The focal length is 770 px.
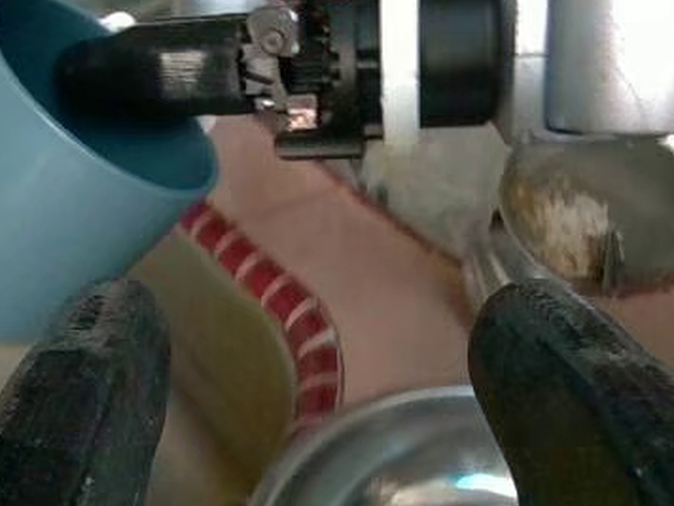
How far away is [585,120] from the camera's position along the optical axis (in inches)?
8.82

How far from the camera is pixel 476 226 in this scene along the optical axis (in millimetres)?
590

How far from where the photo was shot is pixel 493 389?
0.329 ft

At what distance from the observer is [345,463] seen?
218 millimetres

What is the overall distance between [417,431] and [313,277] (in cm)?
10.6

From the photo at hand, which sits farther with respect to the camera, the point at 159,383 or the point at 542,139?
the point at 542,139

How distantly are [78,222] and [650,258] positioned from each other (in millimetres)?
526

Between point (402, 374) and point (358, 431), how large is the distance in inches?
2.34

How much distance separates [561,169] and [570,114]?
447 mm

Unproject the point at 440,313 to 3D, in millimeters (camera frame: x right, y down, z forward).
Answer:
(40, 25, 311)

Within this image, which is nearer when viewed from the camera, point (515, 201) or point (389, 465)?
point (389, 465)

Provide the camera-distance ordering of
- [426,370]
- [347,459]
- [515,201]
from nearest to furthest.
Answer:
[347,459], [426,370], [515,201]

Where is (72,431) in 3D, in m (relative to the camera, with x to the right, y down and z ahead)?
(-0.023, 0.016, 0.064)

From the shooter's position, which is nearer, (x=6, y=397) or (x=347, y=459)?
(x=6, y=397)

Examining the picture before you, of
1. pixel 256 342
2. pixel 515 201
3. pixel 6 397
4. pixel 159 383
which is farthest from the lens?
pixel 515 201

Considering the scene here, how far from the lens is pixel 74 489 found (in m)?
0.060

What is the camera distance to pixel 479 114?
238mm

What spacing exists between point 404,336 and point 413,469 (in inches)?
2.97

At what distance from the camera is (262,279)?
0.324 m

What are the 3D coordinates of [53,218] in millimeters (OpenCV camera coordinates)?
(-80, -9, 207)

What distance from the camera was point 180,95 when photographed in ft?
0.770

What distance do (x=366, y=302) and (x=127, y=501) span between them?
0.787 feet

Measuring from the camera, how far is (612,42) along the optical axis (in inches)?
8.48
